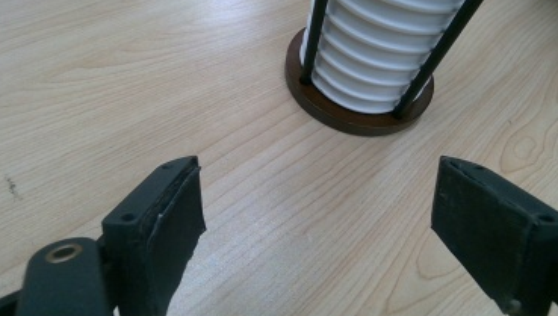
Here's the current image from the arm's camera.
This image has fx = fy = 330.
How far is the spot at pixel (536, 46) from me, looking through this camera?
I'd estimate 28.9 centimeters.
I want to know how far the spot at pixel (292, 89) is from the spot at pixel (337, 306).
Best guess: 13.6 centimeters.
Give an estimate of the distance between the spot at pixel (342, 27) and the spot at pixel (536, 46).
Straight line: 23.3 centimeters.
The spot at pixel (194, 27) to the spot at pixel (282, 124), how far?
Best guess: 10.9 centimeters.
Camera-to-spot at pixel (194, 27) range?
I'd estimate 25.0 centimeters.
The spot at pixel (292, 89) vs the spot at pixel (342, 27): is the first one farther from the camera? Write 1 for yes and 0 for no.
1
